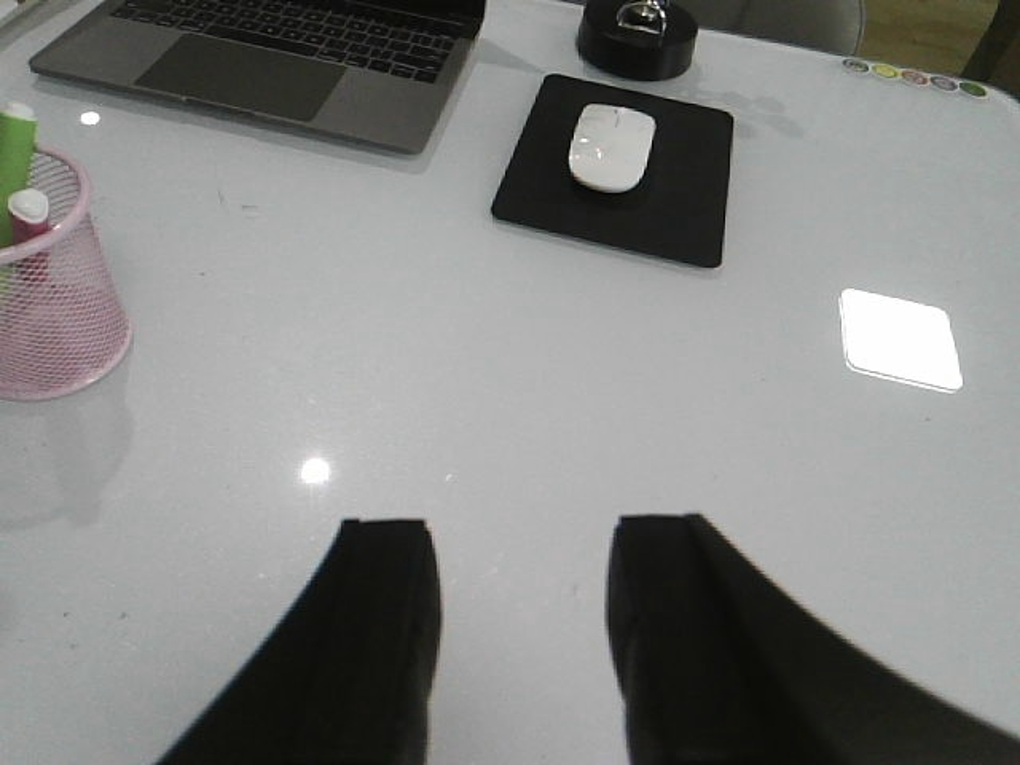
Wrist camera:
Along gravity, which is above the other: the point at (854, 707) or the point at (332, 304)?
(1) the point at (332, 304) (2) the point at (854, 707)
2
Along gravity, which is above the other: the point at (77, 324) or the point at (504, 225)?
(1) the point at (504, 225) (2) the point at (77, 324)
2
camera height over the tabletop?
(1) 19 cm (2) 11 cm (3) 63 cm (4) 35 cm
4
